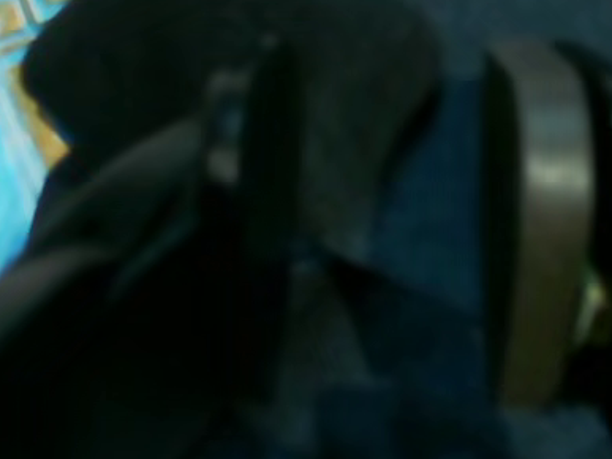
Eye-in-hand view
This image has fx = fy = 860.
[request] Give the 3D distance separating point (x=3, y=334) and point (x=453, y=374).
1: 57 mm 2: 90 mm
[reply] 2
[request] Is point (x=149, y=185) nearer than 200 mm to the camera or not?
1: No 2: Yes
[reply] 2
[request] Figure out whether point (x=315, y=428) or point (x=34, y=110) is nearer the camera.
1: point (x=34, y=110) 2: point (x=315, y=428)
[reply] 2
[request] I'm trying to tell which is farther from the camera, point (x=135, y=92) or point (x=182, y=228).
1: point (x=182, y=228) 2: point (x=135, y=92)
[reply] 2
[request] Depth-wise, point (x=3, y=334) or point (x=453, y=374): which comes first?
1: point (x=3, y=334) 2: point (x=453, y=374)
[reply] 1
